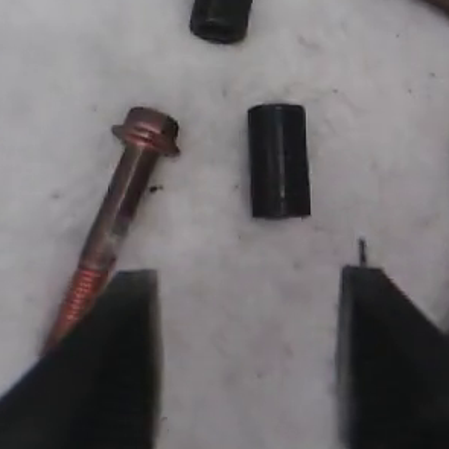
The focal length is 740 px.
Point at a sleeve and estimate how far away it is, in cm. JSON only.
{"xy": [279, 160], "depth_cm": 21.9}
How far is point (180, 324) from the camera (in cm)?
21.4
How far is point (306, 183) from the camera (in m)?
0.222
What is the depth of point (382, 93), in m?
0.254
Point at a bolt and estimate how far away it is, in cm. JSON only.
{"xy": [116, 218], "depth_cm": 20.4}
